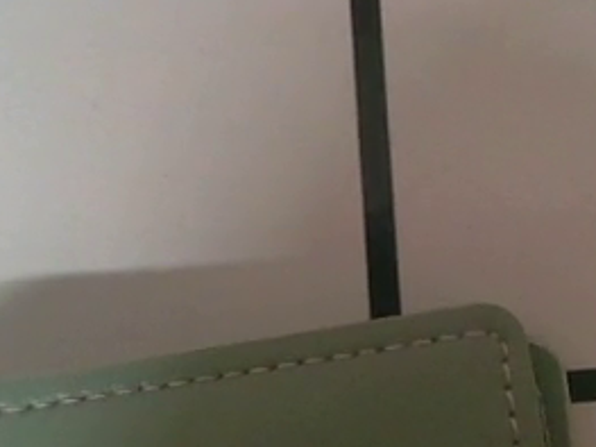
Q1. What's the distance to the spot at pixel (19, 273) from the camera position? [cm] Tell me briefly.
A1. The depth of the spot at pixel (19, 273) is 11.7 cm.

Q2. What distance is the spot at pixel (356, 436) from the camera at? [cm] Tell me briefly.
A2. Relative to the camera, the spot at pixel (356, 436) sits at a depth of 10.0 cm.

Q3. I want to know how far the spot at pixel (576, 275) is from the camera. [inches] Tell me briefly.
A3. The camera sees the spot at pixel (576, 275) at a depth of 4.1 in.

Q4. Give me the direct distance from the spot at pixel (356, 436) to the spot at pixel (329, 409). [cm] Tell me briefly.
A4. Straight-line distance, the spot at pixel (356, 436) to the spot at pixel (329, 409): 0.4 cm.

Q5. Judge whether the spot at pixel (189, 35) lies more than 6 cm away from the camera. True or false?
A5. True.

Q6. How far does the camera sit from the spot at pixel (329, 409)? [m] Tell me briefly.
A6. From the lens, the spot at pixel (329, 409) is about 0.102 m away.

